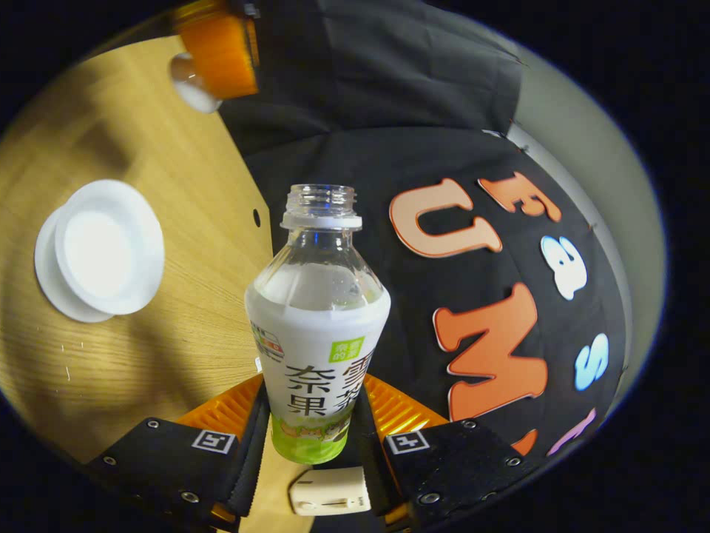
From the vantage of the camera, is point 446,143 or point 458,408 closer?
point 458,408

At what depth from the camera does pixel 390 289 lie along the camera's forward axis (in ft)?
1.80

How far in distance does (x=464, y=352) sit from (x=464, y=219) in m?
0.40

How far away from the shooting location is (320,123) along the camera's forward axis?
72.3cm

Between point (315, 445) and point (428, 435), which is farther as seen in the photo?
point (315, 445)

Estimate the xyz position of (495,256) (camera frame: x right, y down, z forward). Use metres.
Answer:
(0.384, -0.032, 0.560)

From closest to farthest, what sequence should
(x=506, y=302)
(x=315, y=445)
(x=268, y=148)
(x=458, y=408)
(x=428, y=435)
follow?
(x=428, y=435)
(x=315, y=445)
(x=458, y=408)
(x=506, y=302)
(x=268, y=148)

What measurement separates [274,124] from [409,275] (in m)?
0.73

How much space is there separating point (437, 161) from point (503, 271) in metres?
0.47

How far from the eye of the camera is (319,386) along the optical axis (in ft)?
0.27

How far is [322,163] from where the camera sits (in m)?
0.71

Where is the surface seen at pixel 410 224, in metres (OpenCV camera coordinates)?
(0.153, -0.126, 0.622)

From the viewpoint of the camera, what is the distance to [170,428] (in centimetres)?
4.8

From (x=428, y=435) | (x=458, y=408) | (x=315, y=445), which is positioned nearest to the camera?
(x=428, y=435)

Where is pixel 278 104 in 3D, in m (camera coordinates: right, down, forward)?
(-0.239, -0.681, 0.642)

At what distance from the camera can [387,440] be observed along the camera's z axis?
66 mm

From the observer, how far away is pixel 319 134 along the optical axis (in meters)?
0.74

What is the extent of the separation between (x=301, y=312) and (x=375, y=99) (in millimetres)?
997

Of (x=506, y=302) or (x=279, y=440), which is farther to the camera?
(x=506, y=302)

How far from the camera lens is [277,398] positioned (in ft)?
0.30

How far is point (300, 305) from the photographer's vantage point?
0.07 m

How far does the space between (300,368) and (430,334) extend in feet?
1.55

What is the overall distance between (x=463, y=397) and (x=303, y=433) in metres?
0.47
